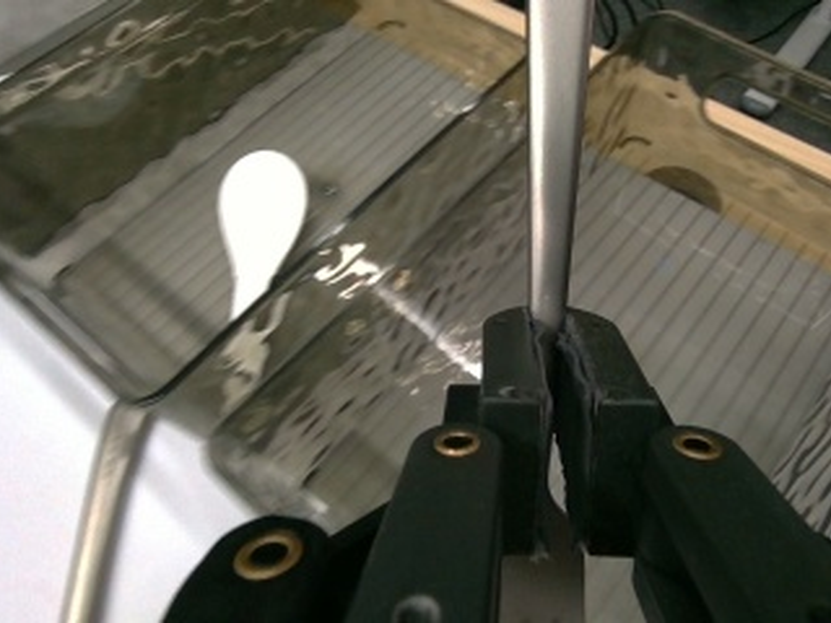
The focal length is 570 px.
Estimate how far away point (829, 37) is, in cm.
136.0
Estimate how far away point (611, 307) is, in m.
0.264
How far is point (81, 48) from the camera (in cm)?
25.3
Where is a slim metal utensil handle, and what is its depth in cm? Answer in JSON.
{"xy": [551, 37], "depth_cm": 7.8}
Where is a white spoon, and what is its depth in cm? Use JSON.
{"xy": [263, 188], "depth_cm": 27.9}
